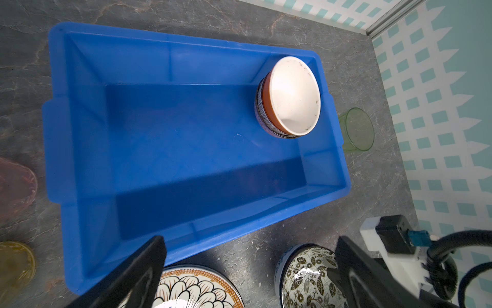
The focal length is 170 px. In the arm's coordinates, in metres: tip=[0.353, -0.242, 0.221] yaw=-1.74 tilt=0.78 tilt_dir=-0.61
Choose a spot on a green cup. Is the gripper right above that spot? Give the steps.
Green cup: pixel (356, 124)
Where the gripper would land: (197, 211)
Error right in the picture: about 0.278 m
Error up in the picture: about 0.146 m
Picture right, in the arm's axes = (cos(yaw), sin(yaw)) = (cos(-1.74), sin(-1.74)) = (-0.168, -0.986)
Picture up, in the arm's axes = (-sin(yaw), cos(yaw)) = (0.986, -0.168)
Move = error right * picture right + error up * picture up = 0.278 * (-0.168, -0.986) + 0.146 * (0.986, -0.168) = (0.097, -0.299) m
Goal = tip + move = (0.353, -0.242) + (0.097, -0.299) = (0.450, -0.541) m
Length of the move = sqrt(0.097^2 + (-0.299)^2) = 0.314 m
Lined up (within 0.02 m)? 0.314 >= 0.02, so no
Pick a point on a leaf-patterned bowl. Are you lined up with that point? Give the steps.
Leaf-patterned bowl: pixel (306, 273)
Where the gripper would land: (197, 211)
Error right in the picture: about 0.158 m
Error up in the picture: about -0.086 m
Picture right, in the arm's axes = (cos(yaw), sin(yaw)) = (cos(-1.74), sin(-1.74)) = (-0.168, -0.986)
Picture up, in the arm's axes = (-sin(yaw), cos(yaw)) = (0.986, -0.168)
Move = error right * picture right + error up * picture up = 0.158 * (-0.168, -0.986) + (-0.086) * (0.986, -0.168) = (-0.111, -0.141) m
Goal = tip + move = (0.353, -0.242) + (-0.111, -0.141) = (0.242, -0.383) m
Length of the move = sqrt((-0.111)^2 + (-0.141)^2) = 0.179 m
Lined up (within 0.02 m)? 0.179 >= 0.02, so no
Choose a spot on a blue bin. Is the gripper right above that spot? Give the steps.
Blue bin: pixel (164, 161)
Where the gripper would land: (197, 211)
Error right in the picture: about -0.054 m
Error up in the picture: about 0.073 m
Picture right, in the arm's axes = (cos(yaw), sin(yaw)) = (cos(-1.74), sin(-1.74)) = (-0.168, -0.986)
Picture up, in the arm's axes = (-sin(yaw), cos(yaw)) = (0.986, -0.168)
Move = error right * picture right + error up * picture up = -0.054 * (-0.168, -0.986) + 0.073 * (0.986, -0.168) = (0.081, 0.041) m
Goal = tip + move = (0.353, -0.242) + (0.081, 0.041) = (0.434, -0.201) m
Length of the move = sqrt(0.081^2 + 0.041^2) = 0.091 m
Lined up (within 0.02 m)? 0.091 >= 0.02, so no
